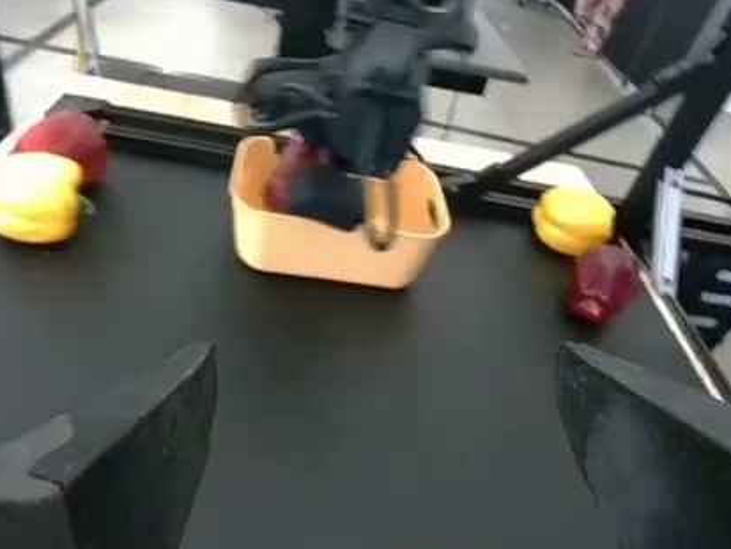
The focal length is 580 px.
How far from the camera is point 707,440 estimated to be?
0.232 ft

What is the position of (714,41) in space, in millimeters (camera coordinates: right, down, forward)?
(370, -248, 620)

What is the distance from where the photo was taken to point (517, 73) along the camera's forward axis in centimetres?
102.5

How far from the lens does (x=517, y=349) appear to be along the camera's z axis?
55.4 centimetres

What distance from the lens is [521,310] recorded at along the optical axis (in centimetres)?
60.1

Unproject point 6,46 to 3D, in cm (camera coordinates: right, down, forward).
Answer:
(-172.1, -108.9, 262.0)

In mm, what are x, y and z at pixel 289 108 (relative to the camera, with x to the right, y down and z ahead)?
(-56, -120, 411)

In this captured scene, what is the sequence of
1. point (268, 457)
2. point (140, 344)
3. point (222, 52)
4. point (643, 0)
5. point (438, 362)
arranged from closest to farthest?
1. point (268, 457)
2. point (140, 344)
3. point (438, 362)
4. point (222, 52)
5. point (643, 0)

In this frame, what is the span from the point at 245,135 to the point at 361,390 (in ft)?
1.30

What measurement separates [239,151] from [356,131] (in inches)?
8.48

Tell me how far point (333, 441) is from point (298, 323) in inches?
4.83

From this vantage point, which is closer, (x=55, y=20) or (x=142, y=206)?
(x=142, y=206)

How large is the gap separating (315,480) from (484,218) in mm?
428

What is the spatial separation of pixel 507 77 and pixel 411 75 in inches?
29.58

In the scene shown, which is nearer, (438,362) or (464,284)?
(438,362)

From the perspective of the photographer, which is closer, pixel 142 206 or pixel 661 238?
pixel 142 206

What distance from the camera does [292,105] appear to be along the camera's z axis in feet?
1.34

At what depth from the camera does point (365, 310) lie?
54.6 centimetres

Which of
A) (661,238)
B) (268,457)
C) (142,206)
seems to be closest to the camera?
(268,457)

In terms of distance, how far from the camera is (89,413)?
0.241 feet

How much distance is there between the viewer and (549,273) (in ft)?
2.18

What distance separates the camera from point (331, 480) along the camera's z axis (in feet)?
1.32

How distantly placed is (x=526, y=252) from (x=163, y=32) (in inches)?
114.18
